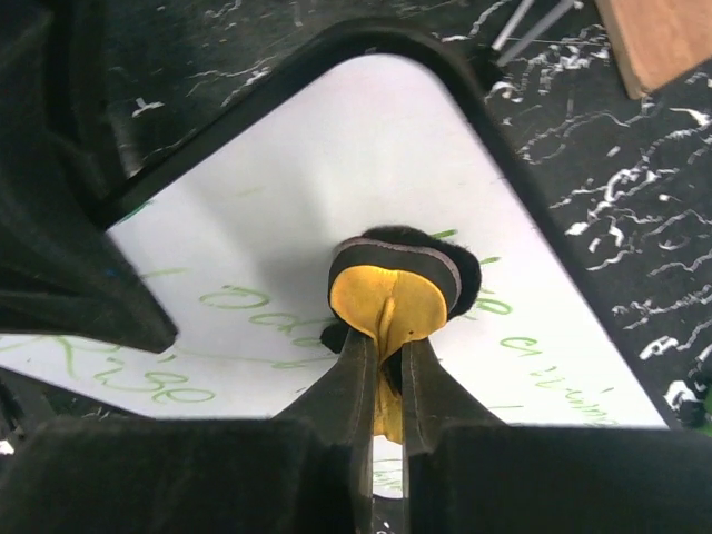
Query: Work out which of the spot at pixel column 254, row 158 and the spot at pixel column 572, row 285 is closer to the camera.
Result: the spot at pixel column 254, row 158
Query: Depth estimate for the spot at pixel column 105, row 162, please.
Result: around 12.9 centimeters
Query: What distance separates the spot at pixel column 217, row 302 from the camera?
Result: around 15.9 centimeters
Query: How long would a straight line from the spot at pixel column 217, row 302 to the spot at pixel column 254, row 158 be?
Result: around 6.2 centimeters
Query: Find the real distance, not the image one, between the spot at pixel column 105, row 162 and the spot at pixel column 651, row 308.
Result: around 38.9 centimeters
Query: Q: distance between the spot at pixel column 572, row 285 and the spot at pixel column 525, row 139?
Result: around 20.9 centimeters
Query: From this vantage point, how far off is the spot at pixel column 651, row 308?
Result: around 36.7 centimeters
